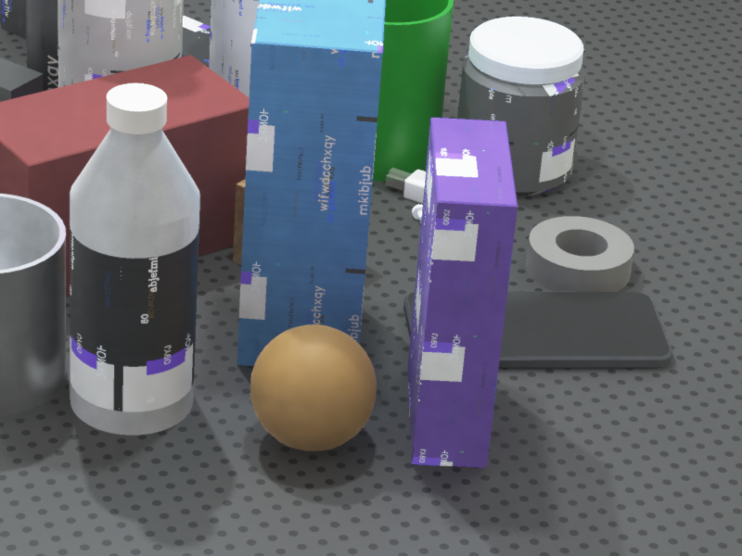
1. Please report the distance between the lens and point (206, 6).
Around 1.67 m
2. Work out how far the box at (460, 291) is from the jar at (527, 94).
Around 0.30 m
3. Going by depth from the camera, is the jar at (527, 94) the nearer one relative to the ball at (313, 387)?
No
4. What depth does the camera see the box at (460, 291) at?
Around 1.15 m
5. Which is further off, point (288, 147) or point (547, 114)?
Point (547, 114)
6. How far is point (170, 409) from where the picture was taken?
Around 1.21 m
